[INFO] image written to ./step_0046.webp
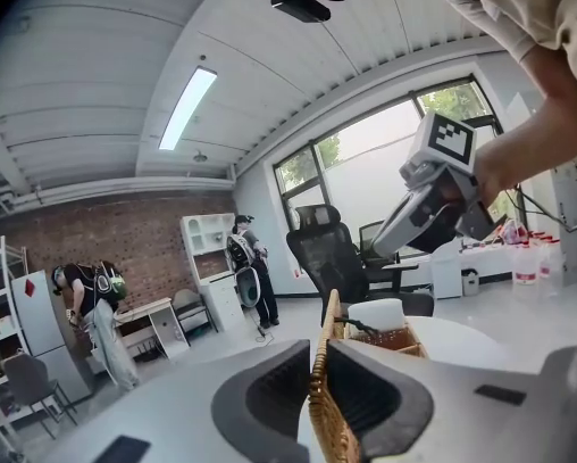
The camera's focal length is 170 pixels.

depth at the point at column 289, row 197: 3.3 metres
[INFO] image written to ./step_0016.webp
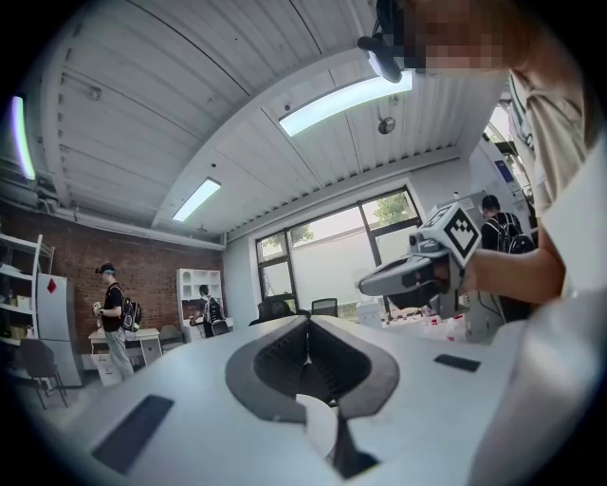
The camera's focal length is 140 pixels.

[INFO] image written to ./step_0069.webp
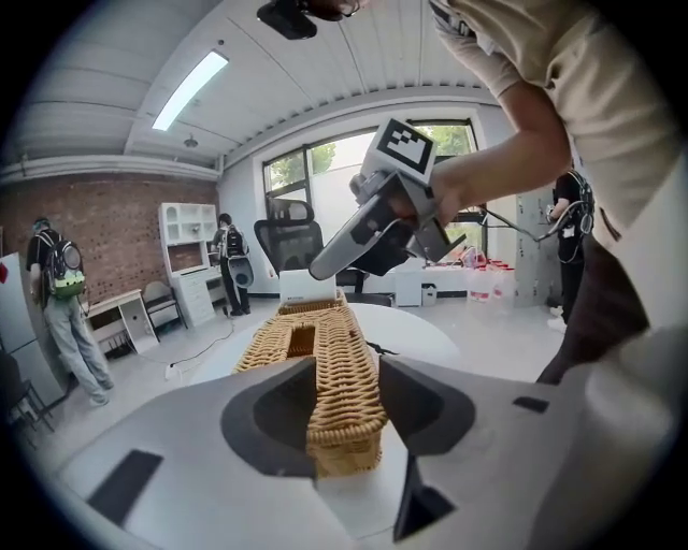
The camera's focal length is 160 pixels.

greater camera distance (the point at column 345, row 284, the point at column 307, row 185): The point at column 307, row 185
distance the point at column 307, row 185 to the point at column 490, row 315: 3.1 metres
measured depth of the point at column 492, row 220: 1.6 metres
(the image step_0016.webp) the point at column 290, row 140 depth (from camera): 1.5 metres
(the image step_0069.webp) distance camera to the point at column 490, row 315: 1.4 metres
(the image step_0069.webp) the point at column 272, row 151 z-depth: 2.2 metres
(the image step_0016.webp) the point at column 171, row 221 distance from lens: 2.4 metres
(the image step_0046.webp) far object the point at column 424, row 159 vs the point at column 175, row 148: The point at column 175, row 148
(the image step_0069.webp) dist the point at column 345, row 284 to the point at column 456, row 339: 1.2 metres
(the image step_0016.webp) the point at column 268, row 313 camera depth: 1.2 metres
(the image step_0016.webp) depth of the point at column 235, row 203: 2.5 metres
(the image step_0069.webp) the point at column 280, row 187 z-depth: 2.6 metres
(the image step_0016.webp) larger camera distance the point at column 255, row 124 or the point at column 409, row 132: The point at column 409, row 132
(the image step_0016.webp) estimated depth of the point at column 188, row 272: 2.6 metres
